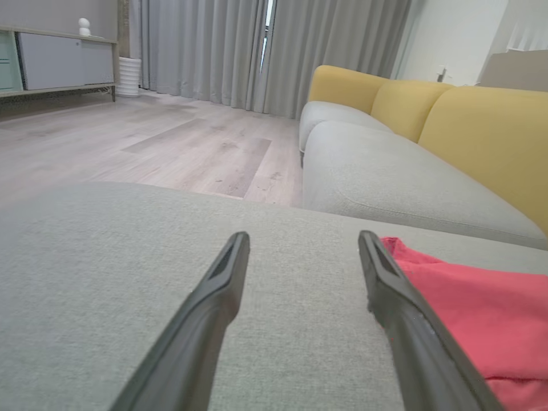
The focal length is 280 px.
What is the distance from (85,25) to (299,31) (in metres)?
2.083

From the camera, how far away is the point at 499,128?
909 mm

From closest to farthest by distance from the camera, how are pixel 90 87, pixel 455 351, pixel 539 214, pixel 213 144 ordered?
pixel 455 351 → pixel 539 214 → pixel 213 144 → pixel 90 87

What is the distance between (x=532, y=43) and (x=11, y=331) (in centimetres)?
224.7

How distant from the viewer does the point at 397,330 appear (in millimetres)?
69

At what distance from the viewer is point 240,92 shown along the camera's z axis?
3.568 metres

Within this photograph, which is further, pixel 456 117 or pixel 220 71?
pixel 220 71

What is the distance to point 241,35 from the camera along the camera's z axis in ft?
10.850

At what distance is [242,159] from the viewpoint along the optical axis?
5.851 feet

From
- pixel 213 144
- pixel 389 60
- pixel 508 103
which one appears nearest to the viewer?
pixel 508 103

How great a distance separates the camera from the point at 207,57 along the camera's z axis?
3449 millimetres

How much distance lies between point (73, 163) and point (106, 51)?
1595 millimetres

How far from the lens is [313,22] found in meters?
3.183

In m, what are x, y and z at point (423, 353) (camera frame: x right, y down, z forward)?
(0.033, 0.033, 0.057)

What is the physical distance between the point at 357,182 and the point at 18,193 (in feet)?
3.800

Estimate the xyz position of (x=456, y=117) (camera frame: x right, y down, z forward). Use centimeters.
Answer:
(83.1, -40.6, 120.2)

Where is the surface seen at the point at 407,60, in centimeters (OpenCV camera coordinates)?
(139.8, -152.3, 282.9)

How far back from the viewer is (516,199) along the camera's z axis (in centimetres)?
76.1

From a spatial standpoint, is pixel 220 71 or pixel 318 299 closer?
pixel 318 299

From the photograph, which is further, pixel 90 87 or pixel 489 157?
pixel 90 87

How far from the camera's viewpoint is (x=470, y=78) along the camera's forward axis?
5.378 ft

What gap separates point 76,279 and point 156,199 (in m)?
0.171

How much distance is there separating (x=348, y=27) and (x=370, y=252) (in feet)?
12.423
